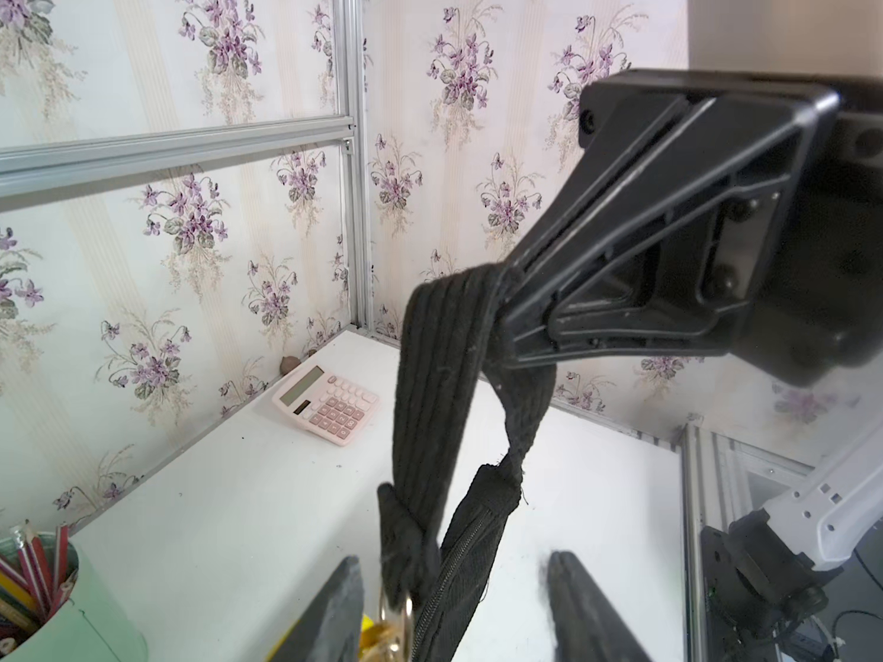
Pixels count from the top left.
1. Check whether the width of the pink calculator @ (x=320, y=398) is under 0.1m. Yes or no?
No.
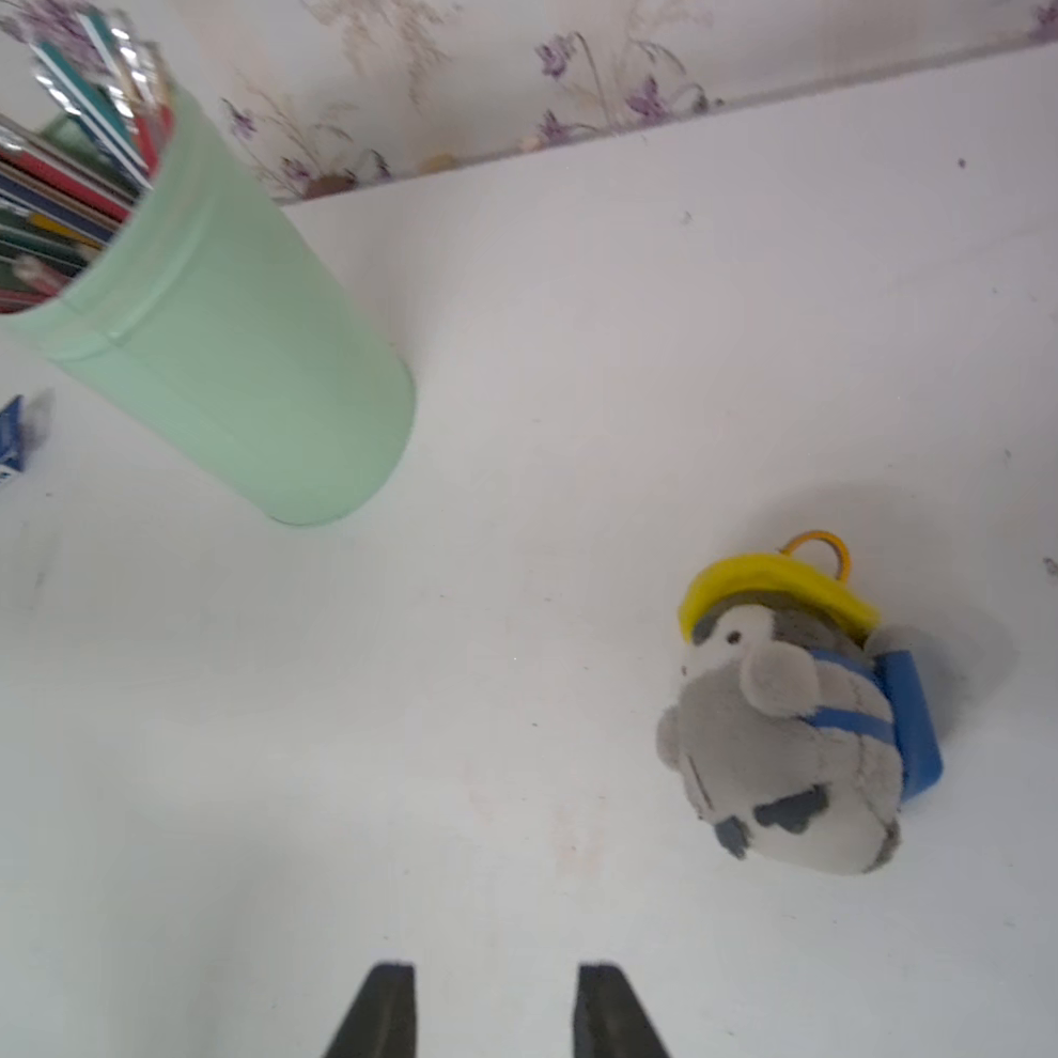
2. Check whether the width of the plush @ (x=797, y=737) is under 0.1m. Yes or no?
Yes.
